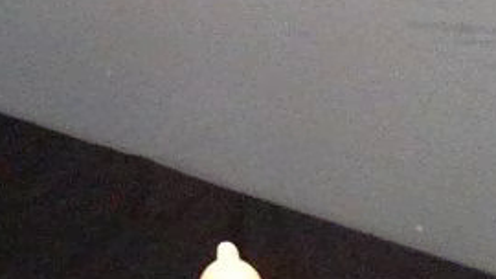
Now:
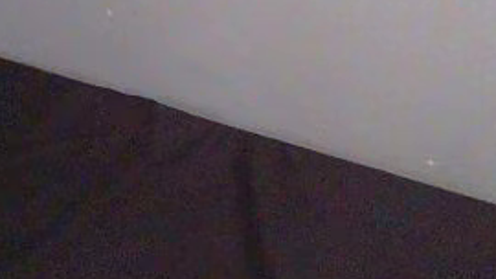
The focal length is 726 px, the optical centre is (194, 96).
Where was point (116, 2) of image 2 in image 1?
[116, 64]
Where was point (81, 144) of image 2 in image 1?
[79, 202]
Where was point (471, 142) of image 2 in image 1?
[459, 209]
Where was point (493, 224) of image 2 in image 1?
out of view
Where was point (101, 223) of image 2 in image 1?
out of view
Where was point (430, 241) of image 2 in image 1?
out of view
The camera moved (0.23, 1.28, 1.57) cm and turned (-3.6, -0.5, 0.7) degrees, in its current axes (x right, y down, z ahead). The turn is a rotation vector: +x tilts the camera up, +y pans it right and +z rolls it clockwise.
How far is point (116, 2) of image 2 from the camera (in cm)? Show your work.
Match in image 1: (116, 64)
Lens distortion: small
With the camera's turn undone = (116, 64) rotated by (3.6, 0.5, -0.7) degrees = (121, 19)
Disparity in y = 19 - 2 = 17 px
Pixels from centre = 19 - 96 = -77 px
Depth = (focal length * move down - pixels from centre * move ahead) / disparity = (726 * 1.28 - (-77) * 1.57) / 17 = (929.28 - (-120.89)) / 17 = 1050.17 / 17 = 61.8 cm
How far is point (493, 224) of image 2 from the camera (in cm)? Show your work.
Match in image 1: out of view, so can't triangulate
Estimated depth ~ 42.8 cm
